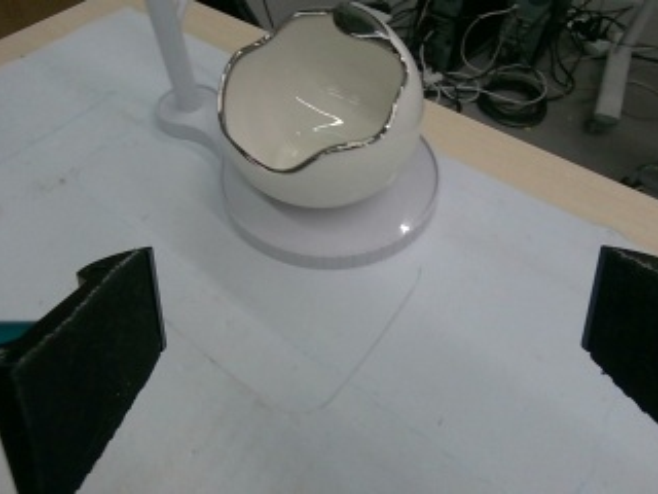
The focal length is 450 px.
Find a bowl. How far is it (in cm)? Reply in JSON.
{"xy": [319, 87], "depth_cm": 33.4}
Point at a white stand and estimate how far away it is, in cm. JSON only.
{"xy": [188, 106], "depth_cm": 38.2}
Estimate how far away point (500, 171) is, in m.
0.383
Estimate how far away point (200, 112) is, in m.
0.385
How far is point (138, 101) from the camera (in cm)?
41.5
